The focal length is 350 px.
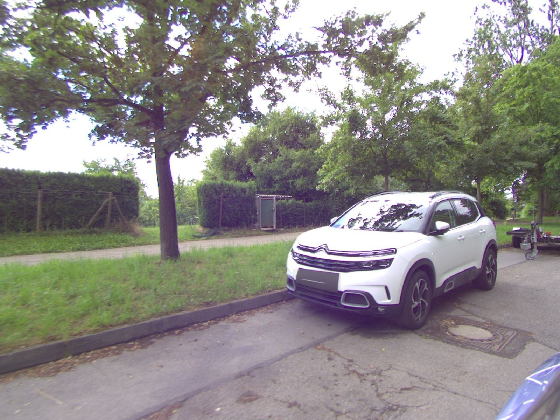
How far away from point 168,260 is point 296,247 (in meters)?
2.98

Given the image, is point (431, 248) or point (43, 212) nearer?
point (431, 248)

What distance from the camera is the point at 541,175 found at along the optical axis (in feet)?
73.2

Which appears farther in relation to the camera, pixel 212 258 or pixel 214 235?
pixel 214 235

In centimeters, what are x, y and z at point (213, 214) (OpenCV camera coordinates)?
(-315, 18, 1618)

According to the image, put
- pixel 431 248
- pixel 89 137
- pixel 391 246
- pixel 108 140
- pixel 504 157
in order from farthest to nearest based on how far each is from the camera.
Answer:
pixel 504 157, pixel 89 137, pixel 108 140, pixel 431 248, pixel 391 246

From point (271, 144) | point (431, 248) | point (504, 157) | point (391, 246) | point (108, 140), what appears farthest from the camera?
point (271, 144)

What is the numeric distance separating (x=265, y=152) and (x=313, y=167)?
4.25 m

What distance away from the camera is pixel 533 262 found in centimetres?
881

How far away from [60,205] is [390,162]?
11.8 meters

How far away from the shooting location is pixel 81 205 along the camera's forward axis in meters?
12.7

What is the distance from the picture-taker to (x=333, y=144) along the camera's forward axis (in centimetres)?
1155

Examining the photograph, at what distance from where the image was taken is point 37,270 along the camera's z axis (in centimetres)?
556

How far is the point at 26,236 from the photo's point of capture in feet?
36.0

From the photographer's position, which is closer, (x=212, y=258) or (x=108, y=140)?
(x=108, y=140)

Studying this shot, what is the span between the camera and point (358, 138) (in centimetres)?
1164

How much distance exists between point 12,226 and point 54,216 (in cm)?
128

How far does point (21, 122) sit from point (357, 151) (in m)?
10.4

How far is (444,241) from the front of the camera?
4.88m

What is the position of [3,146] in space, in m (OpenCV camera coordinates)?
(-5.49, -1.21, 6.56)

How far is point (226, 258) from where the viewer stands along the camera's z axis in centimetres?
696

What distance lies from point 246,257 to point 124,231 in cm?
829

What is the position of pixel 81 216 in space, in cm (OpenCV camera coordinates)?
(-749, 24, 1269)
